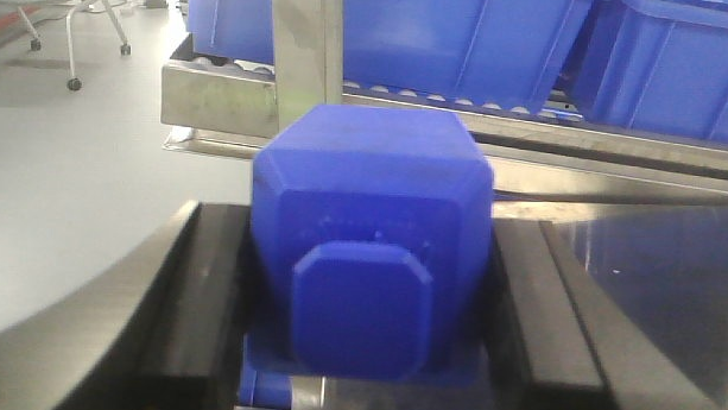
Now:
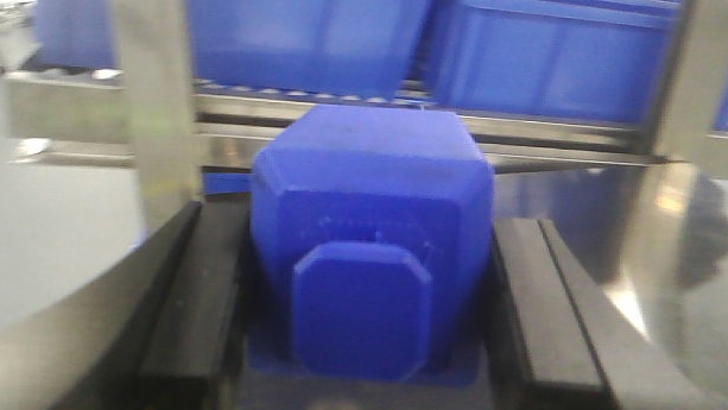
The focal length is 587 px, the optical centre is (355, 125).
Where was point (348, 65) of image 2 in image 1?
[493, 72]
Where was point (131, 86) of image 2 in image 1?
[283, 81]
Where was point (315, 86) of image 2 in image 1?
[457, 91]
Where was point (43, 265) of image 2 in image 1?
hidden
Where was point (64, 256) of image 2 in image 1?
hidden
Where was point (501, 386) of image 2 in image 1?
on the gripper
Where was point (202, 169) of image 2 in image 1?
hidden
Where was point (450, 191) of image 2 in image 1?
moved
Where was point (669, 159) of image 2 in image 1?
out of view
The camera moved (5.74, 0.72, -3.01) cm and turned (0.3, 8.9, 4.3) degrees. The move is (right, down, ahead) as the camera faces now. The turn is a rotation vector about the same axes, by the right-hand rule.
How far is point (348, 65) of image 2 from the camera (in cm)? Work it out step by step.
Same point in image 1: (493, 72)
Lens distortion: small
With the camera's turn undone = (493, 72) rotated by (-0.3, -8.9, -4.3) degrees = (395, 70)
Disparity in x = 395 − 348 = 47 px
Pixels from centre = 395 − 355 = 40 px
Depth = (focal length × move right − pixels from centre × move ahead) / disparity = (587 × 5.74 − 40 × (-3.01)) / 47 = (3369.38 − (-120.4)) / 47 = 3489.78 / 47 = 74.3 cm
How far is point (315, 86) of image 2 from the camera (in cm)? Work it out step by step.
Same point in image 1: (457, 91)
Lens distortion: small
With the camera's turn undone = (457, 91) rotated by (-0.3, -8.9, -4.3) degrees = (362, 91)
Disparity in x = 362 − 315 = 47 px
Pixels from centre = 362 − 355 = 7 px
Depth = (focal length × move right − pixels from centre × move ahead) / disparity = (587 × 5.74 − 7 × (-3.01)) / 47 = (3369.38 − (-21.07)) / 47 = 3390.45 / 47 = 72.1 cm
